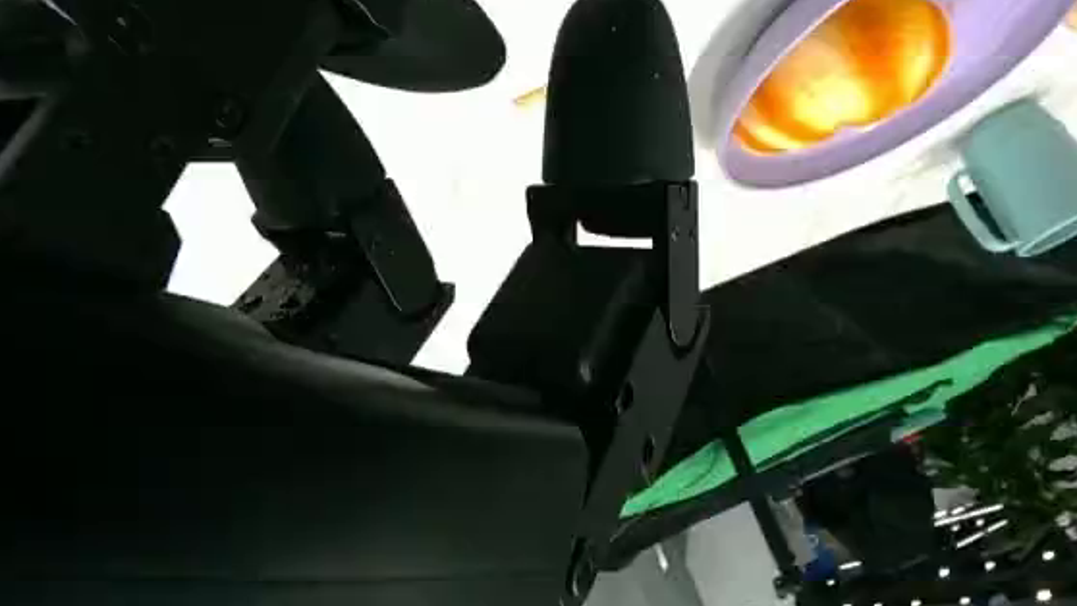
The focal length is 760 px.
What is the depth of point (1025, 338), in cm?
109.9
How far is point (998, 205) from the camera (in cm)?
54.9
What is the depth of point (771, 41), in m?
0.31
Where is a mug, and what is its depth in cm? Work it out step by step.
Pixel: (1041, 188)
Edges: (976, 126), (1068, 240)
Size in the image = √((1068 - 976)² + (240 - 126)²) = 146 px
True size ≈ 11.0 cm
Distance from the camera = focal length × true size / size in the image = 760 × 11.0 / 146 = 57.3 cm
